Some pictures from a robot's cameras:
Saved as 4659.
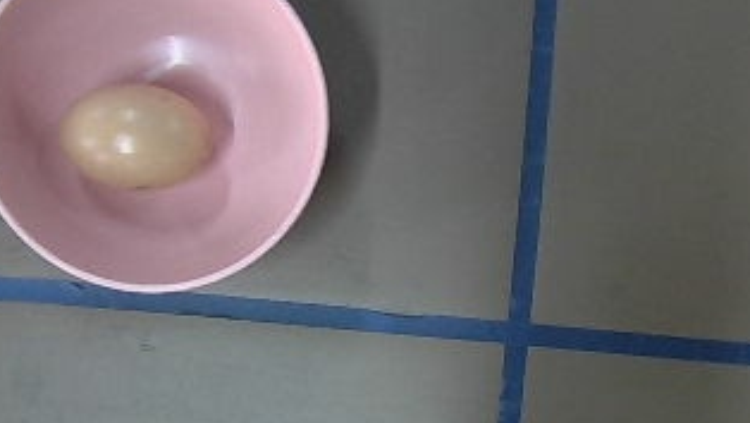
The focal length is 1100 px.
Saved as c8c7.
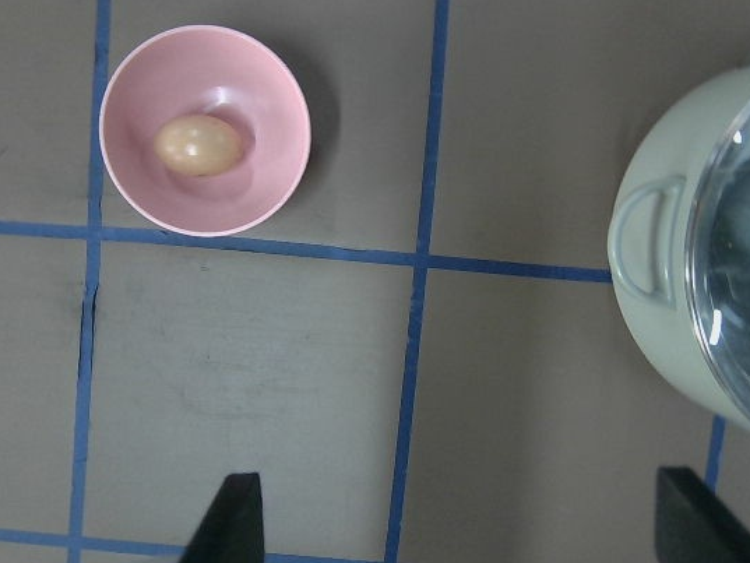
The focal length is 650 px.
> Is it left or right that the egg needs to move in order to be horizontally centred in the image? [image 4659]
Right
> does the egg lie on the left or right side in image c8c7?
Left
